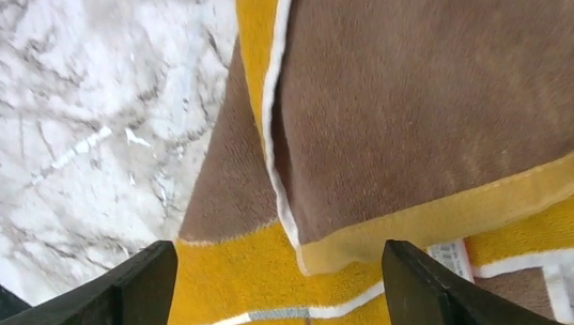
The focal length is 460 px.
Given the point at (565,150) and the point at (520,257), return the one closer to the camera.
point at (565,150)
Need the farther of the point at (314,294) and the point at (276,4) from the camera.
point at (314,294)
Which one is more distant from the lens: the point at (132,185) or the point at (465,152)?
point at (132,185)
